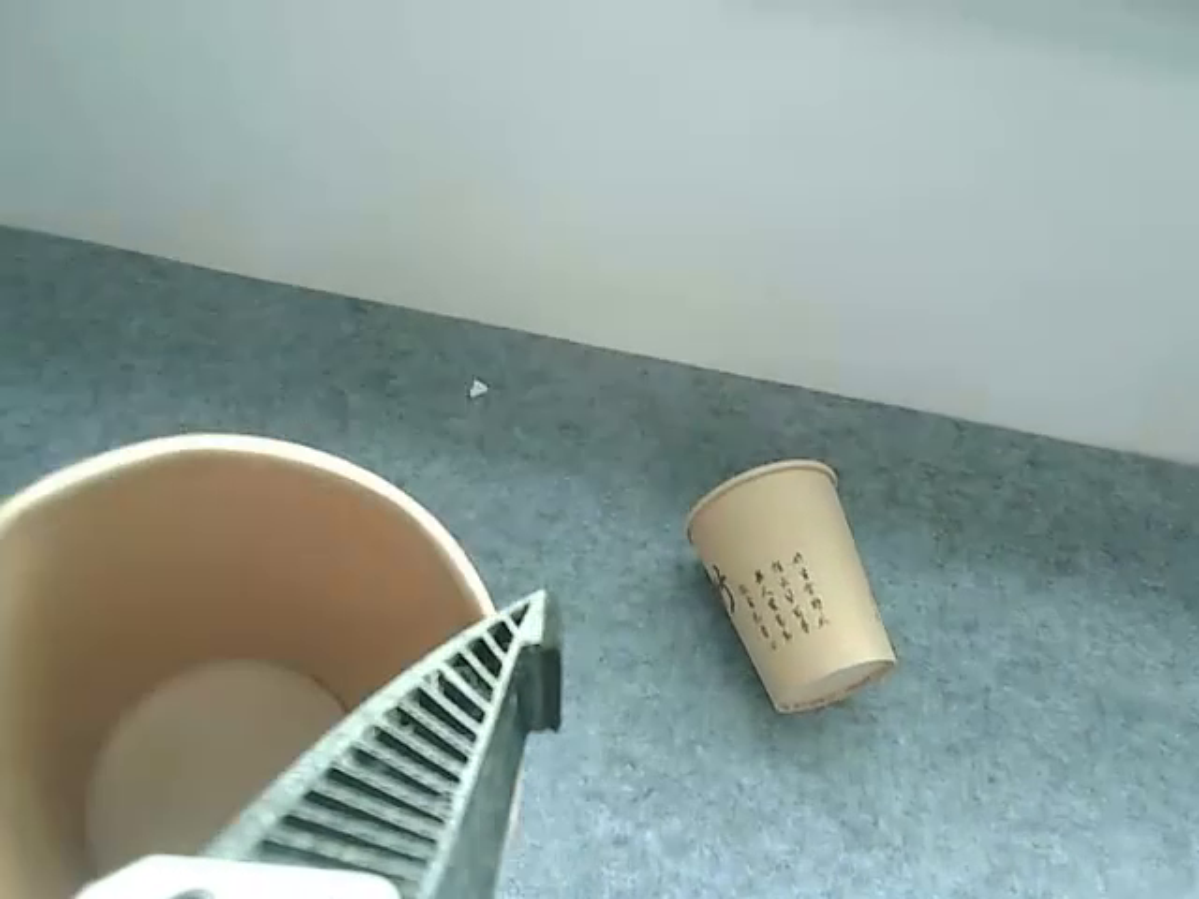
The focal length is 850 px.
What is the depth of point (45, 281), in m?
0.529
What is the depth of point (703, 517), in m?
0.383
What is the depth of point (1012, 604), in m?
0.413
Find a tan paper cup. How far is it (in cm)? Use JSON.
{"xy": [772, 538], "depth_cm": 36.0}
